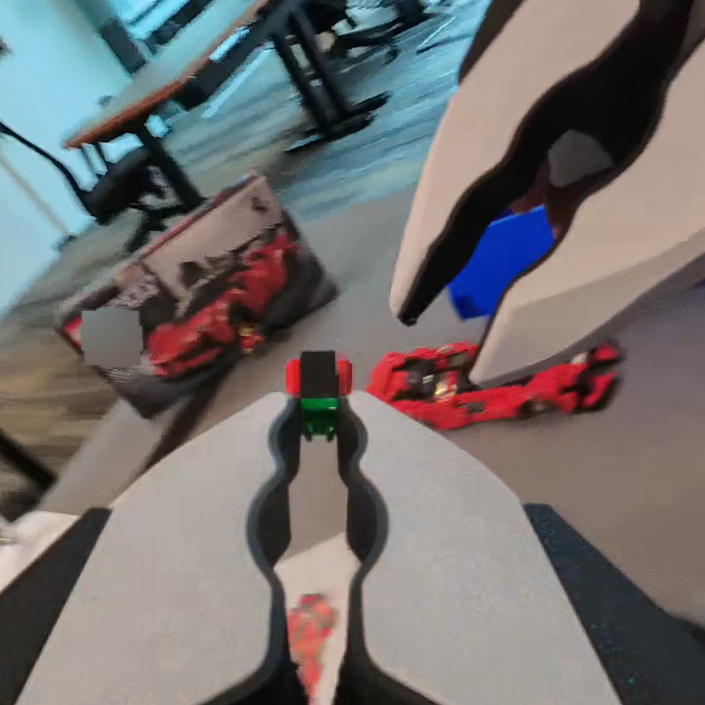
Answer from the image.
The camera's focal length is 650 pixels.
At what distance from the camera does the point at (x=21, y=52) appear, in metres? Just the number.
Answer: 5.064
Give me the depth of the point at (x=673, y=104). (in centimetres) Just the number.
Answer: 13.9
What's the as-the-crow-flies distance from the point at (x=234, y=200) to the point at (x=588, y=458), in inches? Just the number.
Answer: 16.4
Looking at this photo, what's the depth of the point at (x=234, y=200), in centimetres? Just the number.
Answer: 64.6
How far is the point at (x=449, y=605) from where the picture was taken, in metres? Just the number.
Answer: 0.076
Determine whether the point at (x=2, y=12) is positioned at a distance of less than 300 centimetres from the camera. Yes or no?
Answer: no
